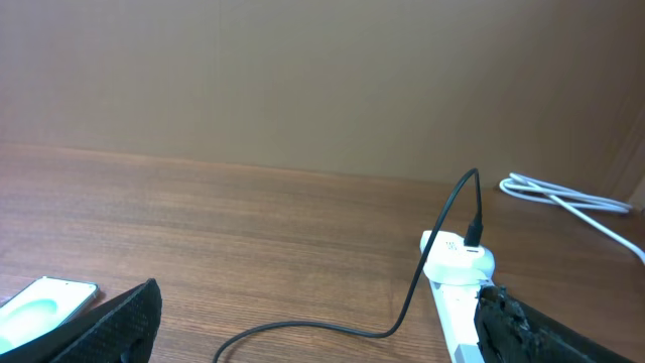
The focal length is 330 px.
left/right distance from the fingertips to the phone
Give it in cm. left: 25.6 cm
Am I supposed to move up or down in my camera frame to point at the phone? down
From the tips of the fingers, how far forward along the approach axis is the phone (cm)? roughly 15.8 cm
